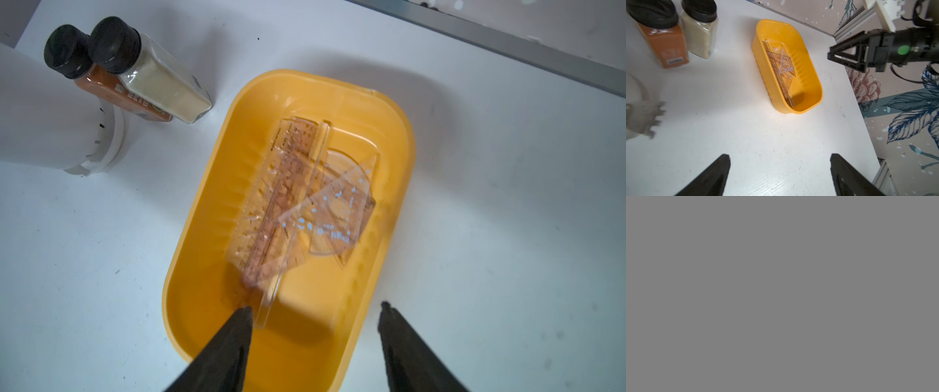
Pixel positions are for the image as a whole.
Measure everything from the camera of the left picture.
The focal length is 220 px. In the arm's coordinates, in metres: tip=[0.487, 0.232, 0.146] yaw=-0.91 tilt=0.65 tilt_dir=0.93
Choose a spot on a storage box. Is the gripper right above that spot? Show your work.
Storage box: at (406, 142)
Going straight down, the gripper lands at: (340, 270)
Gap right in the image ≈ 0.056 m
Gap up in the image ≈ 0.097 m
Image right, in the arm's axes = (cos(yaw), sin(yaw)) = (cos(-0.91), sin(-0.91)) = (0.614, -0.790)
Image up, in the arm's axes = (-sin(yaw), cos(yaw)) = (0.790, 0.614)
Move = gap right * image right + gap up * image up = 0.056 * (0.614, -0.790) + 0.097 * (0.790, 0.614) = (0.111, 0.015) m
Target = tip + move = (0.487, 0.232) + (0.111, 0.015) = (0.598, 0.247) m
Length of the move = sqrt(0.111^2 + 0.015^2) = 0.112 m
Lined up (within 0.02 m)? 0.112 >= 0.02, so no
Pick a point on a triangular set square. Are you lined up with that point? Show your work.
Triangular set square: at (325, 217)
Going straight down, the gripper lands at: (340, 270)
Gap right in the image ≈ -0.015 m
Gap up in the image ≈ 0.049 m
Image right, in the arm's axes = (cos(yaw), sin(yaw)) = (cos(-0.91), sin(-0.91)) = (0.614, -0.790)
Image up, in the arm's axes = (-sin(yaw), cos(yaw)) = (0.790, 0.614)
Move = gap right * image right + gap up * image up = -0.015 * (0.614, -0.790) + 0.049 * (0.790, 0.614) = (0.030, 0.042) m
Target = tip + move = (0.487, 0.232) + (0.030, 0.042) = (0.517, 0.274) m
Length of the move = sqrt(0.030^2 + 0.042^2) = 0.052 m
Lined up (within 0.02 m)? 0.052 >= 0.02, so no
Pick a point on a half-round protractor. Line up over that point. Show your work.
Half-round protractor: at (341, 166)
Going straight down, the gripper lands at: (340, 270)
Gap right in the image ≈ 0.004 m
Gap up in the image ≈ 0.098 m
Image right, in the arm's axes = (cos(yaw), sin(yaw)) = (cos(-0.91), sin(-0.91)) = (0.614, -0.790)
Image up, in the arm's axes = (-sin(yaw), cos(yaw)) = (0.790, 0.614)
Move = gap right * image right + gap up * image up = 0.004 * (0.614, -0.790) + 0.098 * (0.790, 0.614) = (0.080, 0.057) m
Target = tip + move = (0.487, 0.232) + (0.080, 0.057) = (0.567, 0.289) m
Length of the move = sqrt(0.080^2 + 0.057^2) = 0.098 m
Already lined up (within 0.02 m)? 0.098 >= 0.02, so no
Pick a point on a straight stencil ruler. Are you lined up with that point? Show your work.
Straight stencil ruler: at (271, 210)
Going straight down, the gripper lands at: (340, 270)
Gap right in the image ≈ -0.071 m
Gap up in the image ≈ 0.057 m
Image right, in the arm's axes = (cos(yaw), sin(yaw)) = (cos(-0.91), sin(-0.91)) = (0.614, -0.790)
Image up, in the arm's axes = (-sin(yaw), cos(yaw)) = (0.790, 0.614)
Move = gap right * image right + gap up * image up = -0.071 * (0.614, -0.790) + 0.057 * (0.790, 0.614) = (0.001, 0.091) m
Target = tip + move = (0.487, 0.232) + (0.001, 0.091) = (0.488, 0.323) m
Length of the move = sqrt(0.001^2 + 0.091^2) = 0.091 m
Lined up (within 0.02 m)? 0.091 >= 0.02, so no
